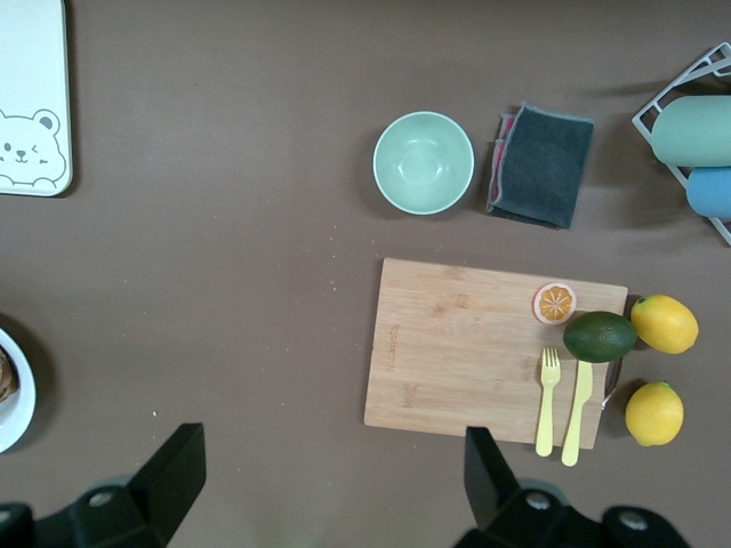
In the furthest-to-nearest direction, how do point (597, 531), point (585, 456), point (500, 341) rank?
1. point (585, 456)
2. point (500, 341)
3. point (597, 531)

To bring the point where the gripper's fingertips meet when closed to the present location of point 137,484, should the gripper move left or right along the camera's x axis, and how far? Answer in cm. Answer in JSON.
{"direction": "left", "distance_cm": 4.9}

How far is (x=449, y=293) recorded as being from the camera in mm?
591

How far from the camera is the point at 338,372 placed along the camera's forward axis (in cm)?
62.6

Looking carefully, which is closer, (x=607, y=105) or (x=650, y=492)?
(x=607, y=105)

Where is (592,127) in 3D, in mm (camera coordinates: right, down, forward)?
(282, -188, 553)

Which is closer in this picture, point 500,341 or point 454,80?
point 454,80

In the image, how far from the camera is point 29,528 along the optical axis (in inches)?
3.95

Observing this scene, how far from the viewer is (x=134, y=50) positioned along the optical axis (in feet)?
1.839

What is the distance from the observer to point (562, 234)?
0.591 meters

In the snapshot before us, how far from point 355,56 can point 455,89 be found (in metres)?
0.133

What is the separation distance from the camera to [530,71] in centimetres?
55.9

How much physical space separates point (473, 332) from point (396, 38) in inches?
15.54

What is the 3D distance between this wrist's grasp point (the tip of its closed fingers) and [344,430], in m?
0.504

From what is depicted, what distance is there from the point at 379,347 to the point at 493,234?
0.217 m

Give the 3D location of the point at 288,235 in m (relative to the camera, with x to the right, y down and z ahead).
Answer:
(-0.108, -0.054, 0.596)

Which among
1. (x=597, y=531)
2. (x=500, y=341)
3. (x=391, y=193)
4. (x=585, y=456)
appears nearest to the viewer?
(x=597, y=531)

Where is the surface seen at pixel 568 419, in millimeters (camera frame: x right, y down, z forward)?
(281, 202, 617)

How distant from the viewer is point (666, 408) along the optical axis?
571mm

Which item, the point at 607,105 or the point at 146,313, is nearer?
the point at 607,105

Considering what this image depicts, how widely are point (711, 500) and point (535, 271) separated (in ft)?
1.453

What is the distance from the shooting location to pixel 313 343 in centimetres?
61.9

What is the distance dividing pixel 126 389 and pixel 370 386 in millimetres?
355

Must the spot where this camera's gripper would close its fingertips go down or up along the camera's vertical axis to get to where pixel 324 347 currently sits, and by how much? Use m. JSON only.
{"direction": "down", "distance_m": 0.041}

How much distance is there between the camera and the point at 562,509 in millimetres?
101

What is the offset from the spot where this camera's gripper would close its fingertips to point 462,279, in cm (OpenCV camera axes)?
(13.5, -5.5, 42.4)
